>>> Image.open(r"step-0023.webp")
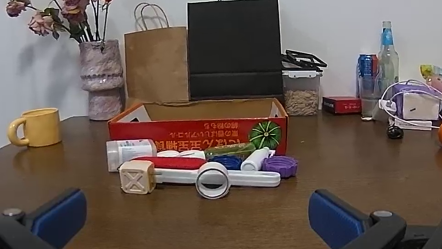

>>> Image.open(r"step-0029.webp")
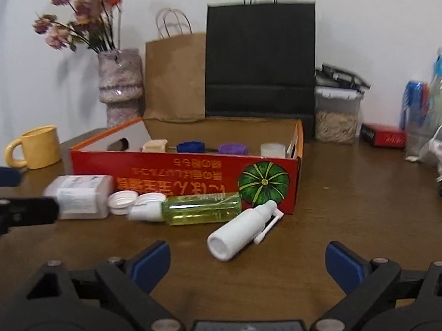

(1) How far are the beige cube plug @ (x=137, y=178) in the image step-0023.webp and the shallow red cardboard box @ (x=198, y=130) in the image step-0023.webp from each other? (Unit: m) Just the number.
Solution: 0.174
